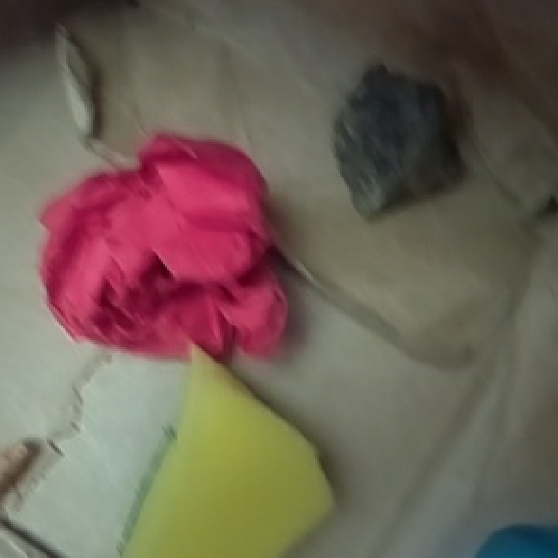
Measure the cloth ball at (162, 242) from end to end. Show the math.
True size ≈ 5.6 cm
Opposite edges: (160, 135), (165, 357)
Size in the image = √((165 − 160)² + (357 − 135)²) = 222 px
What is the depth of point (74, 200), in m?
0.152
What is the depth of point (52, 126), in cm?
18.7
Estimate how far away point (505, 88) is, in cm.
15.0
